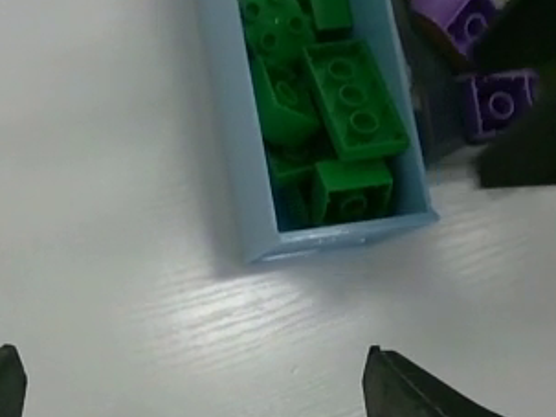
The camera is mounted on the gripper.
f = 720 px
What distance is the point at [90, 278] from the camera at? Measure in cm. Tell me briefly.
34.6 centimetres from the camera.
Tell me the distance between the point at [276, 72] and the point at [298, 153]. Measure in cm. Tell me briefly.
3.9 centimetres
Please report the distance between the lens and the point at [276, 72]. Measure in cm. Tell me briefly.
Somewhere near 34.7 centimetres.
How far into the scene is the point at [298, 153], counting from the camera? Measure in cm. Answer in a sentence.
I'd estimate 35.1 centimetres.
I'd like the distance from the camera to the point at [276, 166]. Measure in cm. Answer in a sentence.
The camera is 34.9 centimetres from the point at [276, 166].
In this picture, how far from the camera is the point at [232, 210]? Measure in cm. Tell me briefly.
Roughly 37.2 centimetres from the viewpoint.
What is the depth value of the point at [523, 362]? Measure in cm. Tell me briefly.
About 39.4 centimetres.
